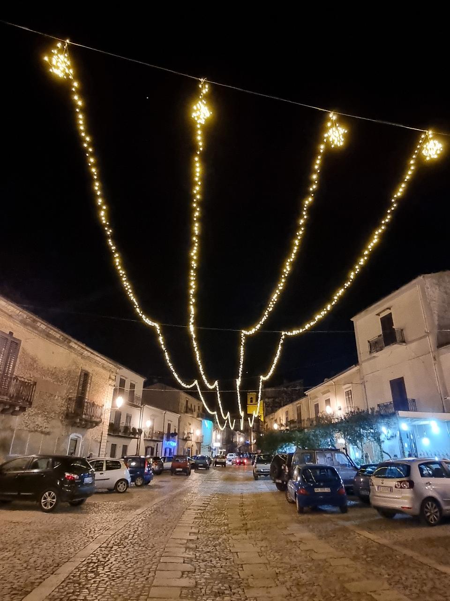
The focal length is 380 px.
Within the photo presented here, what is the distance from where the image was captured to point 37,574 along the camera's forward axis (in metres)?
4.48

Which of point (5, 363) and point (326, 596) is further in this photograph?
point (5, 363)

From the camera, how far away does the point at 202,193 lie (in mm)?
8875

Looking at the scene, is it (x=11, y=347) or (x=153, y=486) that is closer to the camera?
(x=11, y=347)

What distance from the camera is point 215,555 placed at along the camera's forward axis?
5590 millimetres

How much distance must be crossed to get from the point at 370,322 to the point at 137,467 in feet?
48.6

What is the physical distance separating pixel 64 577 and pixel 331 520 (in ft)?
20.3

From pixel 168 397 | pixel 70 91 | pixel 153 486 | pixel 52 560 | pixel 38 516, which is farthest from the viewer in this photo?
pixel 168 397

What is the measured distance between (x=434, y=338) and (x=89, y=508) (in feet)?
49.4

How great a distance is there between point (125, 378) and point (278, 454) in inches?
661

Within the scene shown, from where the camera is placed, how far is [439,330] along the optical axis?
55.0 ft

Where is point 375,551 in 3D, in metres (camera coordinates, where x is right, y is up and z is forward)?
(2.24, -3.75, 5.60)

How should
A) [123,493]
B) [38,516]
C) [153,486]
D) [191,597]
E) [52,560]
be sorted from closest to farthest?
[191,597], [52,560], [38,516], [123,493], [153,486]

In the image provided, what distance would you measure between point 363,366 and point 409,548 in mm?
17193

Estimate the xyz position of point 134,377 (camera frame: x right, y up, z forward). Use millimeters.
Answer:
(-7899, -6709, 32844)

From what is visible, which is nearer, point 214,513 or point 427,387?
point 214,513

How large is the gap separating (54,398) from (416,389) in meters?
17.0

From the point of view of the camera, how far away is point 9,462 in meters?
10.3

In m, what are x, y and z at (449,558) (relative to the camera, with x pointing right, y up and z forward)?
(3.10, -3.56, 5.18)

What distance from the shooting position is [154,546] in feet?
19.6

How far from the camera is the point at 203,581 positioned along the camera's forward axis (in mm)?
4406

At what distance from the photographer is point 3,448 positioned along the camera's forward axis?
14.1m

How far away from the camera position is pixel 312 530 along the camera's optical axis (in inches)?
289
